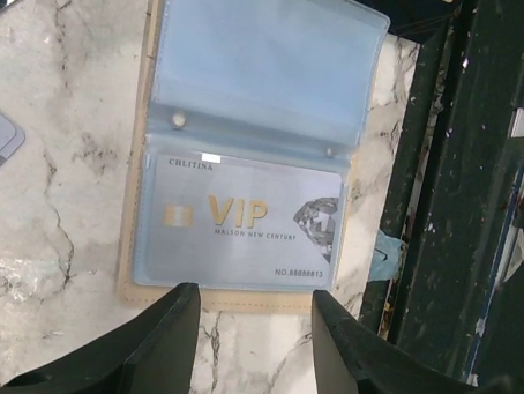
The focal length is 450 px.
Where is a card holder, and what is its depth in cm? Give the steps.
Position in the image: (261, 59)
Opposite edges: (137, 125), (351, 153)
Size in pixels = sqrt((351 - 137)^2 + (153 - 125)^2) = 216 px
Physical size: about 9.6 cm
Distance from the camera = focal length * physical size / size in pixels = 450 * 9.6 / 216 = 20.0 cm
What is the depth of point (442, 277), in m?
0.266
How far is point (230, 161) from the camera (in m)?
0.191
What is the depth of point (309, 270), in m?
0.214
